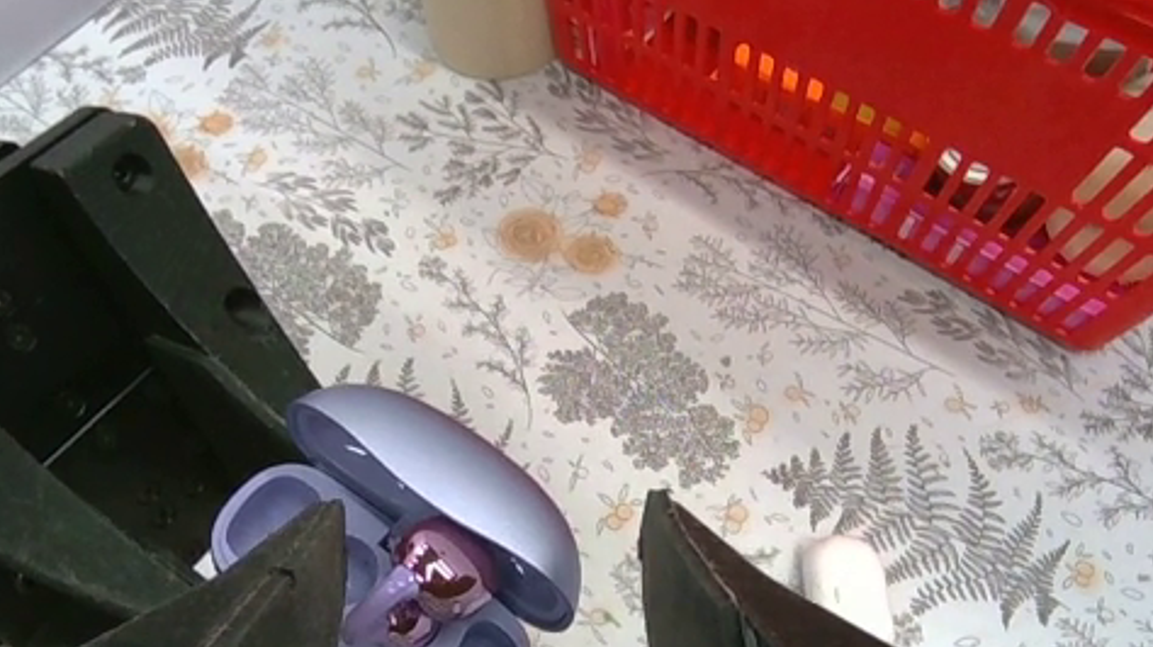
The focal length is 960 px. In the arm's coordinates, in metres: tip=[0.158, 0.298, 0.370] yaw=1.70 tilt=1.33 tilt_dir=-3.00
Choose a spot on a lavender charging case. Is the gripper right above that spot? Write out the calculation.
Lavender charging case: pixel (395, 460)
Going straight down, the gripper lands at: (497, 540)
Gap right in the picture ~ -0.018 m
Gap up in the picture ~ 0.012 m
Picture right, in the arm's axes = (cos(yaw), sin(yaw)) = (cos(1.70), sin(1.70)) = (-0.129, 0.992)
Picture up, in the arm's axes = (-sin(yaw), cos(yaw)) = (-0.992, -0.129)
Move = gap right * picture right + gap up * picture up = -0.018 * (-0.129, 0.992) + 0.012 * (-0.992, -0.129) = (-0.010, -0.019) m
New position = tip + move = (0.158, 0.298) + (-0.010, -0.019) = (0.148, 0.279) m
Length of the move = sqrt((-0.010)**2 + (-0.019)**2) = 0.021 m
Lined up (within 0.02 m)? 0.021 >= 0.02, so no
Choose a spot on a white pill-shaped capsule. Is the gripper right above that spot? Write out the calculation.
White pill-shaped capsule: pixel (845, 572)
Going straight down, the gripper lands at: (497, 540)
Gap right in the picture ~ 0.146 m
Gap up in the picture ~ 0.084 m, after correcting for the viewing angle (in raw pixels, the point is below the landing spot)
Picture right, in the arm's axes = (cos(yaw), sin(yaw)) = (cos(1.70), sin(1.70)) = (-0.129, 0.992)
Picture up, in the arm's axes = (-sin(yaw), cos(yaw)) = (-0.992, -0.129)
Move = gap right * picture right + gap up * picture up = 0.146 * (-0.129, 0.992) + 0.084 * (-0.992, -0.129) = (-0.102, 0.134) m
New position = tip + move = (0.158, 0.298) + (-0.102, 0.134) = (0.056, 0.432) m
Length of the move = sqrt((-0.102)**2 + 0.134**2) = 0.168 m
Lined up (within 0.02 m)? 0.168 >= 0.02, so no
